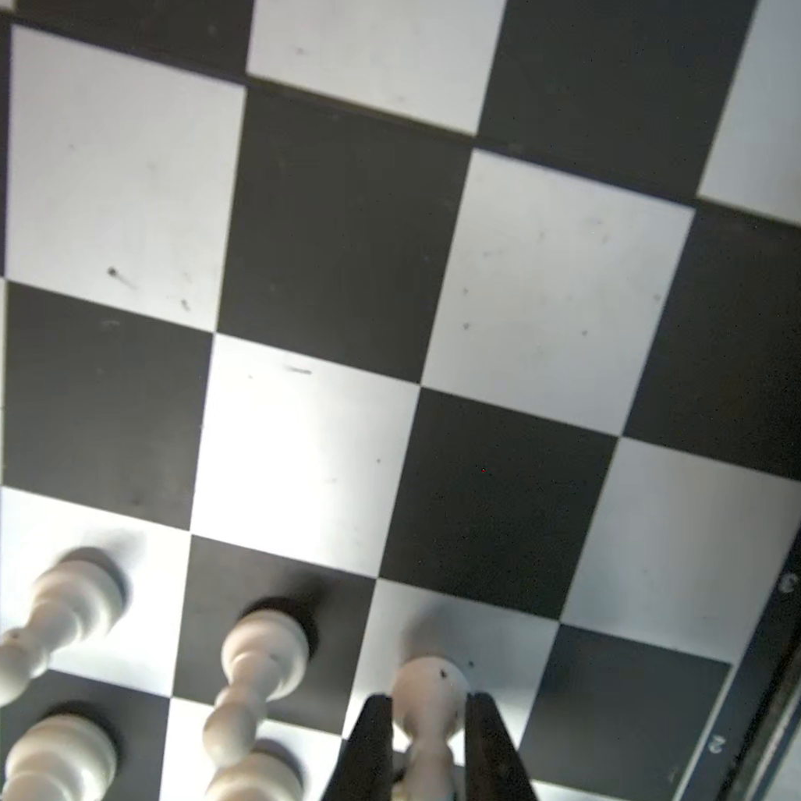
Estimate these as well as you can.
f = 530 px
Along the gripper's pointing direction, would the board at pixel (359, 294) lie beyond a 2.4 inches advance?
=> No.
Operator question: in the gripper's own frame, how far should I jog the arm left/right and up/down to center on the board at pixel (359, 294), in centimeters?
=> The gripper should go 1.0 centimeters to the left and 6.6 centimeters up.
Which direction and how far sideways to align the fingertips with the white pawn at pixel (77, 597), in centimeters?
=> About 6.2 centimeters to the left.
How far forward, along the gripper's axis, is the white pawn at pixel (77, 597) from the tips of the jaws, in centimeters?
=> 1.0 centimeters along the approach axis.
